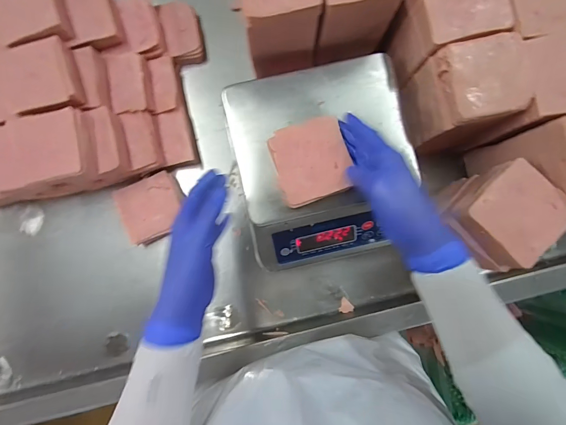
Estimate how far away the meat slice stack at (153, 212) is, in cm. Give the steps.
Edge pixels: (122, 221), (183, 195)
Actual size ~ 10.3 cm
Size in the image = sqrt((183 - 122)**2 + (221 - 195)**2) = 66 px
Focal length ~ 330 px
Distance = focal length * actual size / size in the image = 330 * 10.3 / 66 = 51.5 cm
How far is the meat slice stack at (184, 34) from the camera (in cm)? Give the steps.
Edge pixels: (174, 2), (190, 64)
Actual size ~ 10.5 cm
Size in the image = sqrt((190 - 174)**2 + (64 - 2)**2) = 64 px
Distance = focal length * actual size / size in the image = 330 * 10.5 / 64 = 54.1 cm
